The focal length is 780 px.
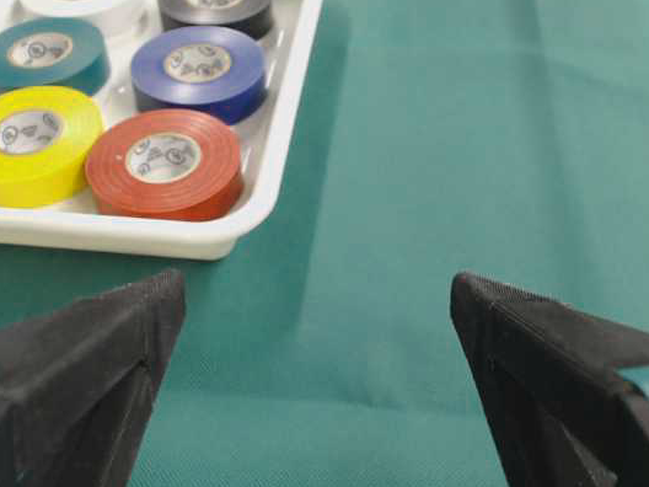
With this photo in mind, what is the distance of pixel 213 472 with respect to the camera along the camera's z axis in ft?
0.934

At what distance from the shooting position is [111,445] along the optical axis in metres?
0.130

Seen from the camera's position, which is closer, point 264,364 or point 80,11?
point 264,364

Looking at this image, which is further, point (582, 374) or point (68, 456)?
point (68, 456)

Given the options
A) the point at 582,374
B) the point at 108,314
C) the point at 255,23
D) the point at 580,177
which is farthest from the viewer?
the point at 255,23

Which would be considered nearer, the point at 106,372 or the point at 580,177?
the point at 106,372

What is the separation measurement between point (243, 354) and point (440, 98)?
20.0cm

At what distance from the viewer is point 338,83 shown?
45.1 cm

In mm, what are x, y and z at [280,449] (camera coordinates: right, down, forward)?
(-16, 77, 291)

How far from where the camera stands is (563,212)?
380mm

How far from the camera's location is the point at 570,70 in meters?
0.460

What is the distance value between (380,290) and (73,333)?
0.236m

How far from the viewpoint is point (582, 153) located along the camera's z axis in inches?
16.12

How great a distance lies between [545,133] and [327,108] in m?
0.117

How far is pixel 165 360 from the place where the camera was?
15.5 centimetres

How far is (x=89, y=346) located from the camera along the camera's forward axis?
0.113 meters

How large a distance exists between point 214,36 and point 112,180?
126 millimetres

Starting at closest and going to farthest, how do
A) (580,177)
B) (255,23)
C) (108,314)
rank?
(108,314), (580,177), (255,23)

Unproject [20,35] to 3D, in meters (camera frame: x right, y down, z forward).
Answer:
(-0.179, -0.123, 0.454)

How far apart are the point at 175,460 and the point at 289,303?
0.281ft

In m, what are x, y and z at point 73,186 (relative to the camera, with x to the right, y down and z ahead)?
(-0.124, -0.028, 0.383)

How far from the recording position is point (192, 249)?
335 mm

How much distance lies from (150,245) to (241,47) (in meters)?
0.160
